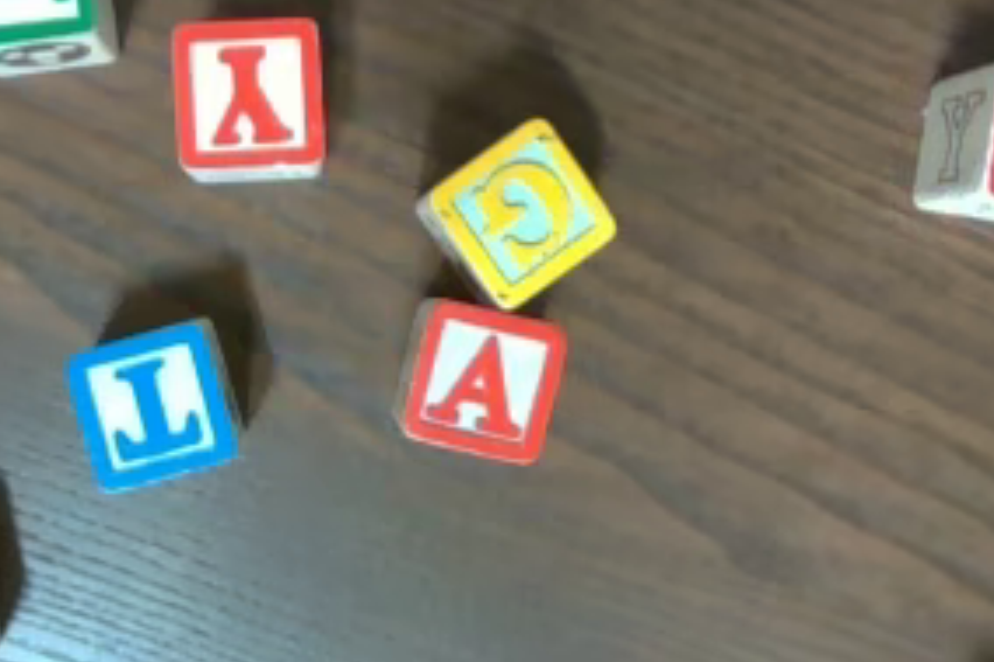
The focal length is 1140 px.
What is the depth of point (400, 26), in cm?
26.4
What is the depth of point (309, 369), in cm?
27.0
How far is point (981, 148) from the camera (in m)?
0.24
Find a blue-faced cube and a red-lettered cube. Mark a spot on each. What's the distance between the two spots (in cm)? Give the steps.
Blue-faced cube: pixel (155, 401), depth ≈ 23.9 cm
Red-lettered cube: pixel (246, 64), depth ≈ 23.4 cm
Offset in the image plane ≈ 7.2 cm
Depth offset = 23.9 − 23.4 = 0.5 cm
Total distance = √(offset in the image plane² + depth offset²) = √(7.2² + 0.5²) = 7.2 cm
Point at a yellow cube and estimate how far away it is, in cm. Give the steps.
Position in the image: (512, 211)
Opposite edges: (455, 262), (580, 172)
Span in pixels = √((580 − 455)² + (262 − 172)²) = 154 px
Actual span ≈ 3.2 cm
Distance = focal length × actual span / span in pixels = 1140 × 3.2 / 154 = 23.7 cm
